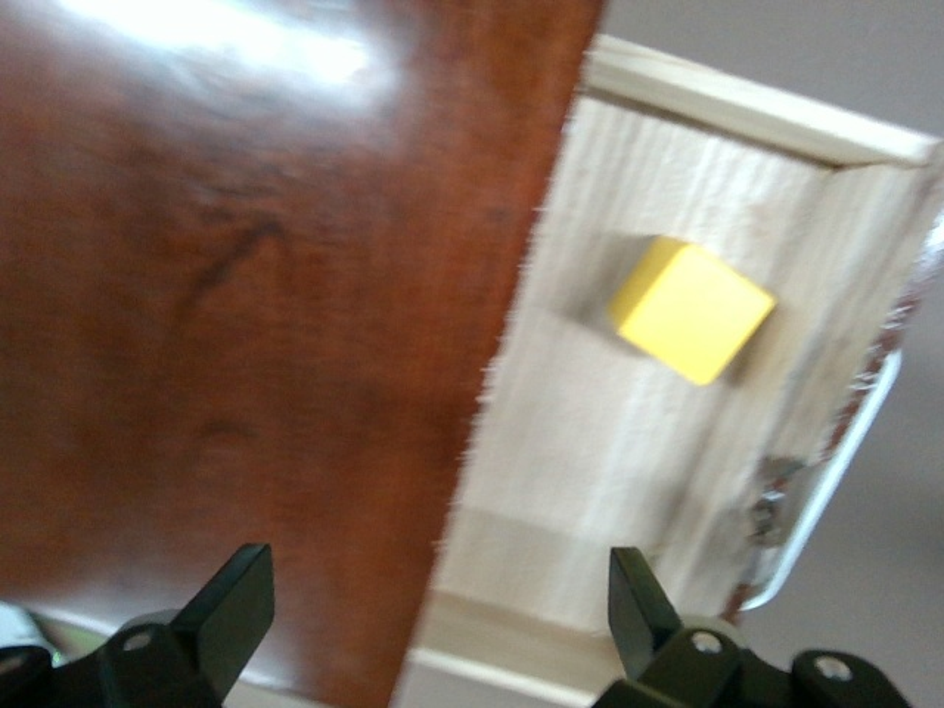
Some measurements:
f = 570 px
Can the hand, opened 0.16 meters, get around the block? (yes/no) -> Yes
